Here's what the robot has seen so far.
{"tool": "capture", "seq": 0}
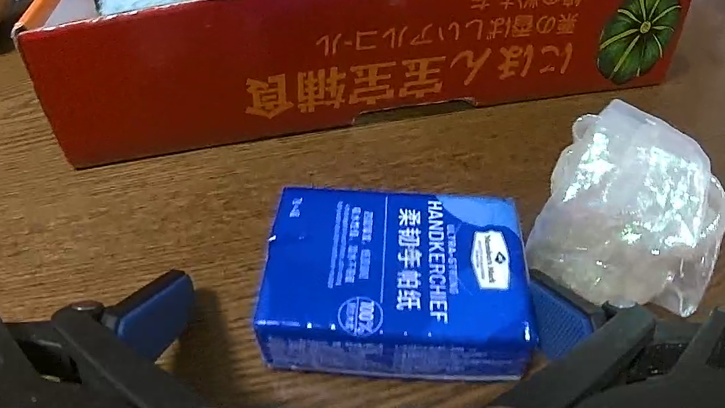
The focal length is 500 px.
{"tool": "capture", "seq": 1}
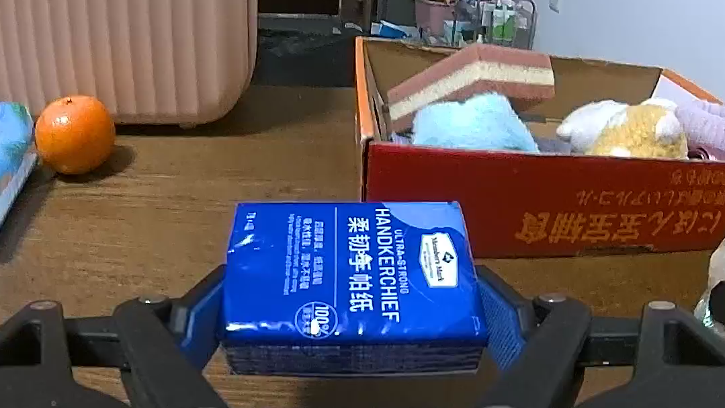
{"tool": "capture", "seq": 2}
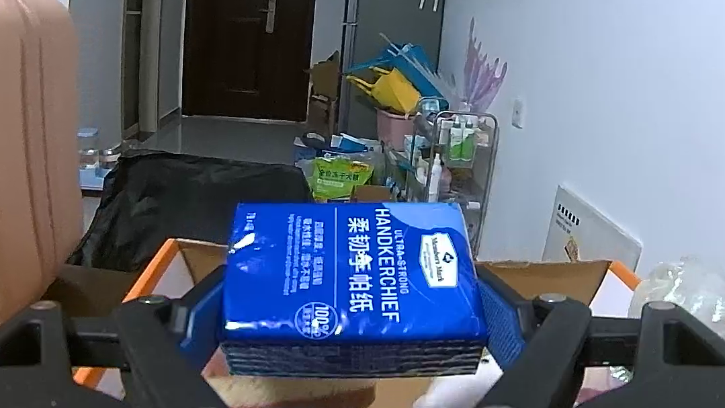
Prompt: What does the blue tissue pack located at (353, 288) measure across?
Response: 69 mm

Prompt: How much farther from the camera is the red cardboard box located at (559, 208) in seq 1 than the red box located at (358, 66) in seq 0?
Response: 58 mm

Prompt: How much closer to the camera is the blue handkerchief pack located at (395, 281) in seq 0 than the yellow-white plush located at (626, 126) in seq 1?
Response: 173 mm

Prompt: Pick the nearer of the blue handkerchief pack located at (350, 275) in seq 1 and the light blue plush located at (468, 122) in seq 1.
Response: the blue handkerchief pack

